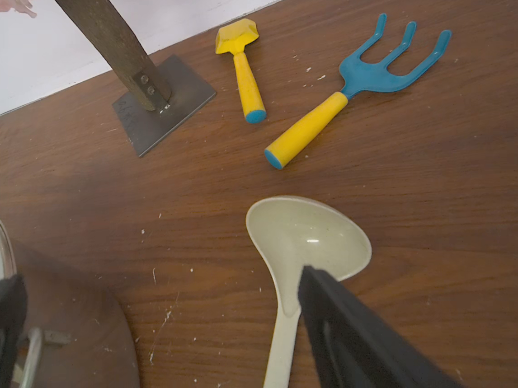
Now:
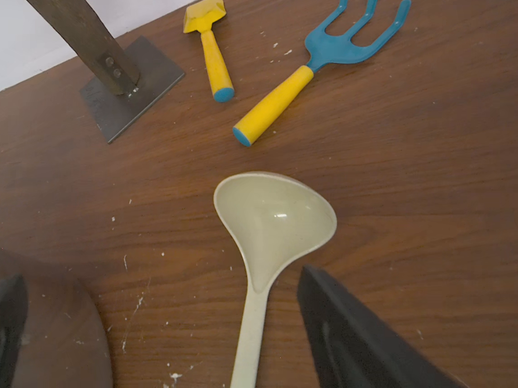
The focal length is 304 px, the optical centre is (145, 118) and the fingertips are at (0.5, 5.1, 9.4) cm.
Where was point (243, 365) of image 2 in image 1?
[272, 387]
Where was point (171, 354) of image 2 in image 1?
[199, 370]
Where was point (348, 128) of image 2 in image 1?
[384, 157]
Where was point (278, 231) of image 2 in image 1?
[310, 256]
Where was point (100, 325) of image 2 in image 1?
[128, 335]
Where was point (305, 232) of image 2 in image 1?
[337, 259]
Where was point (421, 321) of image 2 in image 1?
[461, 361]
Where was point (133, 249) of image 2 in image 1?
[162, 263]
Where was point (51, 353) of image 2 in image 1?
[80, 357]
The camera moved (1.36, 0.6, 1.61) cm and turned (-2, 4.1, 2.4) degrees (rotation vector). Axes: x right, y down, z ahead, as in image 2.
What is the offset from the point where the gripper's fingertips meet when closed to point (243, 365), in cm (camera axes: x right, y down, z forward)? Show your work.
Match in image 1: (272, 387)
Lens distortion: small
With the camera's turn undone = (272, 387) rotated by (2, -4.1, -2.4) degrees = (254, 357)
Shift in x = 254 - 243 = 11 px
Pixels from centre = 254 - 145 = 109 px
Depth = (focal length * move right - pixels from centre * move ahead) / shift = (304 * 1.36 - 109 * 1.61) / 11 = (413.44 - 175.49) / 11 = 237.95 / 11 = 21.6 cm
Right of the camera ~ 6.9 cm
Down from the camera ~ 16.5 cm
Offset = (right, down, depth) - fingertips = (6.9, 16.5, 21.6) - (0.5, 5.1, 9.4) = (6.4, 11.4, 12.2) cm
Would closing now pinch that exact spot? no
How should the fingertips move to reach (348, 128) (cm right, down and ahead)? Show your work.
Match in image 1: (384, 157)
Lens distortion: small
With the camera's turn undone = (384, 157) rotated by (2, -4.1, -2.4) degrees = (351, 136)
Shift in y = 136 - 128 = 8 px, too small to triangulate
Depth ~ 28.3 cm
Right of the camera = (x - centre x) * depth / focal length = (348 - 145) * 28.3 / 304 = 18.9 cm
Down from the camera = (y - centre y) * depth / focal length = (128 - 118) * 28.3 / 304 = 0.9 cm
Offset = (right, down, depth) - fingertips = (18.9, 0.9, 28.3) - (0.5, 5.1, 9.4) = (18.4, -4.2, 18.9) cm
Would closing now pinch that exact spot? no
